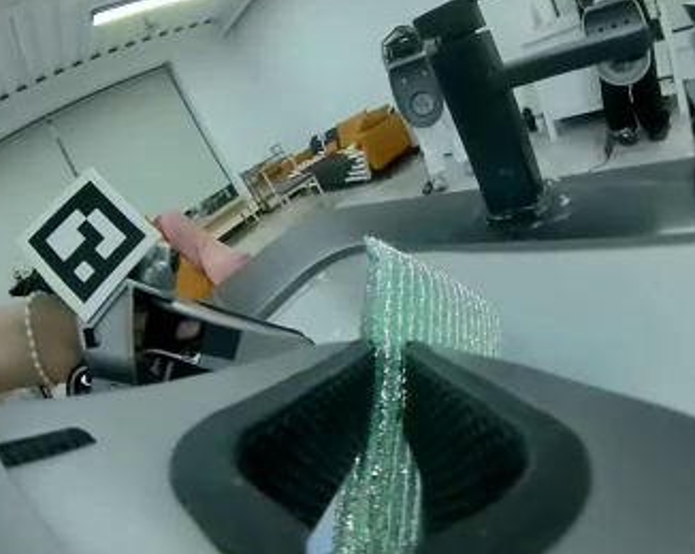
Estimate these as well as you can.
### distance from camera to the spot at pixel <668, 324>?
132 millimetres

### Work out how far the spot at pixel <354, 145> is from the camera's viewpoint.
2991 millimetres

### What distance separates the scrubber located at <401, 316> from the camera?
123 millimetres

